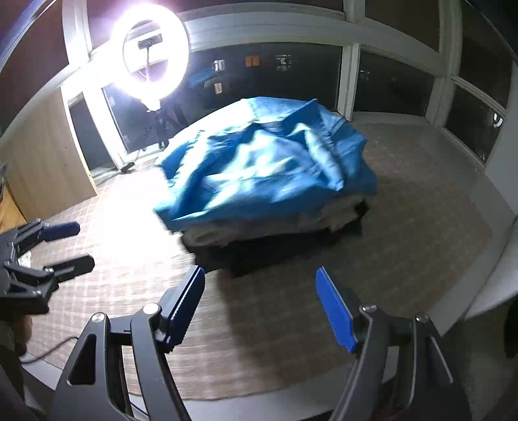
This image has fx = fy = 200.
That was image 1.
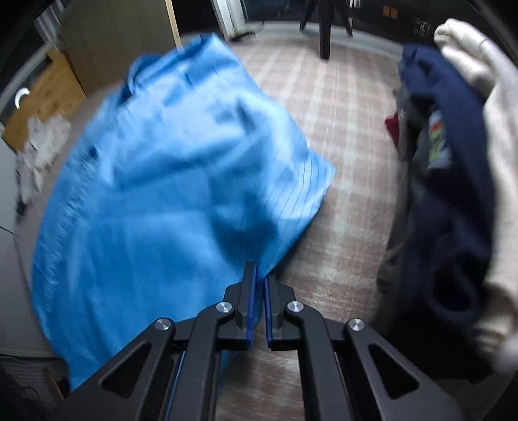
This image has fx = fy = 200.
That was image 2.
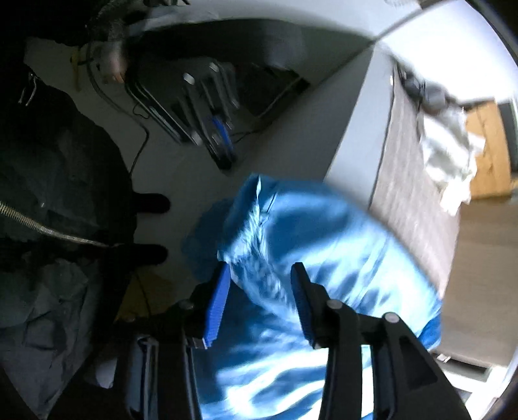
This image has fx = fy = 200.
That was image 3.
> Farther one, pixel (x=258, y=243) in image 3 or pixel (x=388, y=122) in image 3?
pixel (x=388, y=122) in image 3
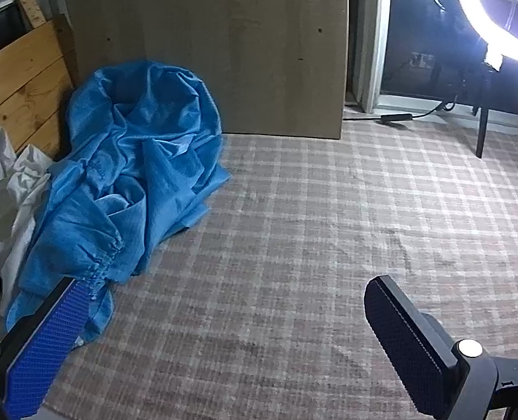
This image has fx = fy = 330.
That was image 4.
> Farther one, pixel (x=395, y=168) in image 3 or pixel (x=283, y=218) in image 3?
pixel (x=395, y=168) in image 3
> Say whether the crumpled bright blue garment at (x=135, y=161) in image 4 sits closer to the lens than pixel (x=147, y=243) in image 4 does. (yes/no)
no
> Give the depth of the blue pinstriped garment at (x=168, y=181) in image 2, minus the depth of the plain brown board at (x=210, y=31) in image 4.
-30.9 centimeters
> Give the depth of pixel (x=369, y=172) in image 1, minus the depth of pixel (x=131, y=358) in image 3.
18.8 centimeters
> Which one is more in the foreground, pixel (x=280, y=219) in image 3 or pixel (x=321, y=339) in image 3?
pixel (x=321, y=339) in image 3
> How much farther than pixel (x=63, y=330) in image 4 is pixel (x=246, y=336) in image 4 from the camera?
24.5 centimeters
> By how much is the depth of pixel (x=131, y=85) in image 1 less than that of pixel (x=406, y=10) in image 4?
14.6 centimeters
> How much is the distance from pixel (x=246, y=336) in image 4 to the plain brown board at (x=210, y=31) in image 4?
44.5 centimeters
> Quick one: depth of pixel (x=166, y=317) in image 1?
6.5 centimeters
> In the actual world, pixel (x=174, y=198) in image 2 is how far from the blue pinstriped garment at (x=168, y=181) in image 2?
2.0 centimeters
